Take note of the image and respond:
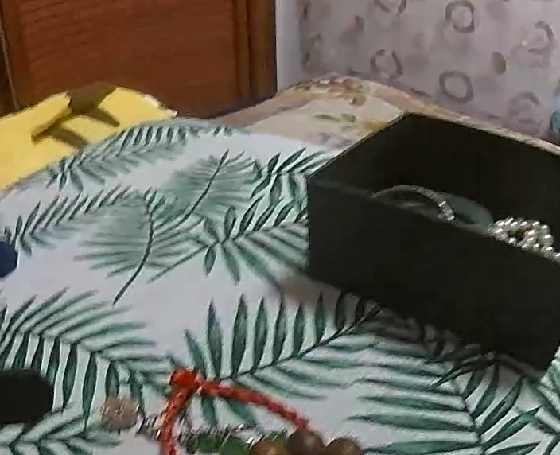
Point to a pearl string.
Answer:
(524, 234)

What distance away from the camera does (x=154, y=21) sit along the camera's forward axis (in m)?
1.076

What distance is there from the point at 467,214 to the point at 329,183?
0.114m

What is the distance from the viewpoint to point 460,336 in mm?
208

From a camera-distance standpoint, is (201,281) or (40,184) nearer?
(201,281)

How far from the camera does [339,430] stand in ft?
0.557

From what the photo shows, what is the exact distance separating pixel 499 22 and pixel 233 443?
2.070 m

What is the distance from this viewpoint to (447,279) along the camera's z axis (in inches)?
7.81

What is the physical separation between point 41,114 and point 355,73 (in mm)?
1811

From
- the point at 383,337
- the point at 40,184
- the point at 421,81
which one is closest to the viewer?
the point at 383,337

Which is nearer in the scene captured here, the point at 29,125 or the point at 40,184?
the point at 40,184

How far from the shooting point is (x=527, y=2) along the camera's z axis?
165.4 cm

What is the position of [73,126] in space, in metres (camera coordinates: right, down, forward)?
(-0.312, -0.170, 0.705)

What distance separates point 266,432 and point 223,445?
17 millimetres

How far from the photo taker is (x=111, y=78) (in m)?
1.025

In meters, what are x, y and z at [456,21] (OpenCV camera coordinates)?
(0.719, -0.914, 1.860)

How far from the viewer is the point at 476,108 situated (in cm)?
197.5

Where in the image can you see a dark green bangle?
(445, 210)

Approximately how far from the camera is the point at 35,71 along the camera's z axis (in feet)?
2.795
